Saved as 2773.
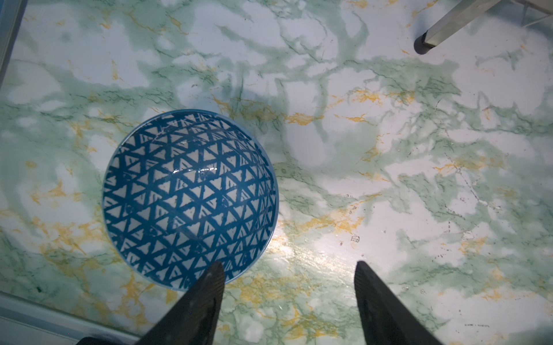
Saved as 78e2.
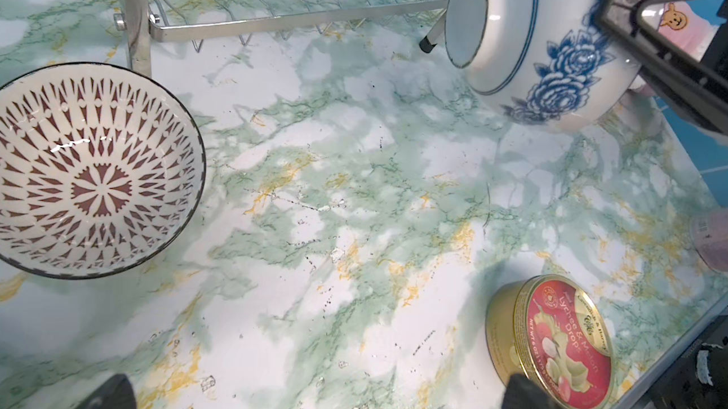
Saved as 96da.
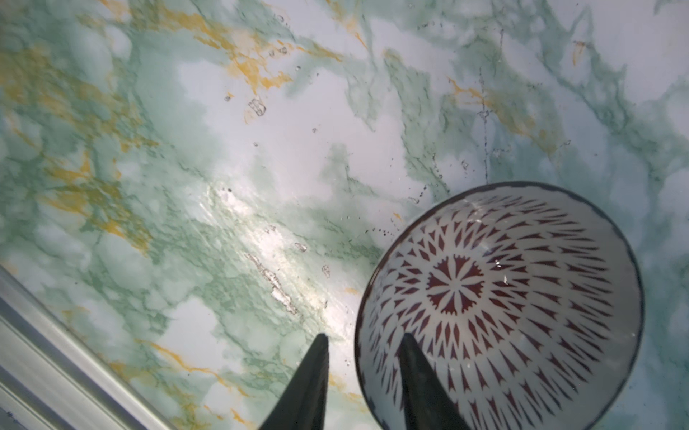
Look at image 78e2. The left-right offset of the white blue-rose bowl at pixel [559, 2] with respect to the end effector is 4.3 inches to the right.
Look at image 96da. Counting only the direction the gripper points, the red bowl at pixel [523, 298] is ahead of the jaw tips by 1.4 inches.
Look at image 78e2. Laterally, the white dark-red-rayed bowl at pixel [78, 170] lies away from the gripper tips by 5.7 inches to the left.
